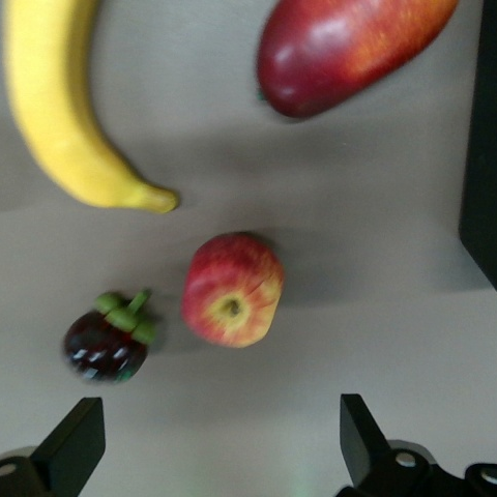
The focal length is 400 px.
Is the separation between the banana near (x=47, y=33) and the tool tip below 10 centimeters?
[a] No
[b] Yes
[a]

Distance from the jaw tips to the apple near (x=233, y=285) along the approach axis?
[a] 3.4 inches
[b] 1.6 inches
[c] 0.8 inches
[a]

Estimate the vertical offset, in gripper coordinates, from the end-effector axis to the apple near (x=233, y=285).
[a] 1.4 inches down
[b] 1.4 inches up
[b]

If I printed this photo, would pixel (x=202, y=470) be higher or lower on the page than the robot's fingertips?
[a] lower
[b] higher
[a]

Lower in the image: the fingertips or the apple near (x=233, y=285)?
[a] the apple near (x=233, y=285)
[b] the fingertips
[b]

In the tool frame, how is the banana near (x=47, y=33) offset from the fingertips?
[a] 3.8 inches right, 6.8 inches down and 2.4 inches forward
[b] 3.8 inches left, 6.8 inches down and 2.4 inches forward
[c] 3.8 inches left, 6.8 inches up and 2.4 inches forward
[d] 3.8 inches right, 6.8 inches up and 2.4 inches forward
[c]

